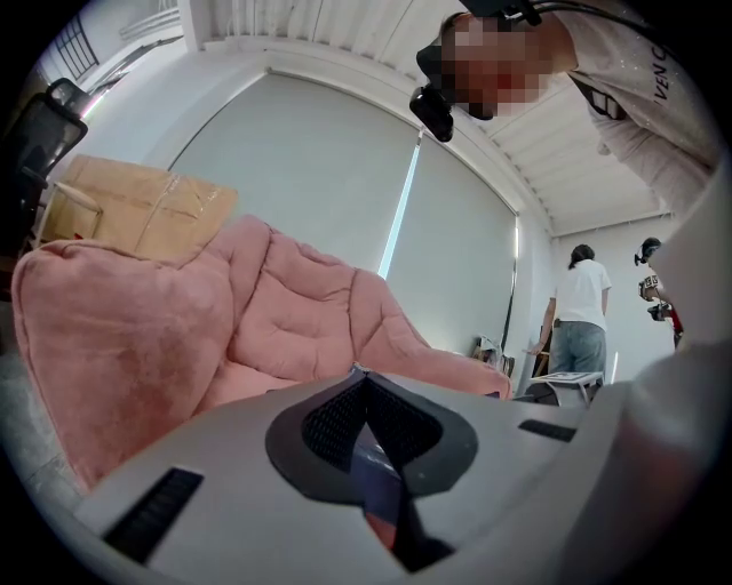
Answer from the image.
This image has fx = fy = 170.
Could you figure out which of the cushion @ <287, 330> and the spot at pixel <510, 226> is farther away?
the spot at pixel <510, 226>
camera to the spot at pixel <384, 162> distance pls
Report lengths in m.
1.129 metres
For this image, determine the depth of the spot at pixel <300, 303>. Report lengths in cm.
52.0 centimetres
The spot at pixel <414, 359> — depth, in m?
0.345 metres
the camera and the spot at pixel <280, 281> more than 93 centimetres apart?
no
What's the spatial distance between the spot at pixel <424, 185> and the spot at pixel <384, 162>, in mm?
371 millimetres
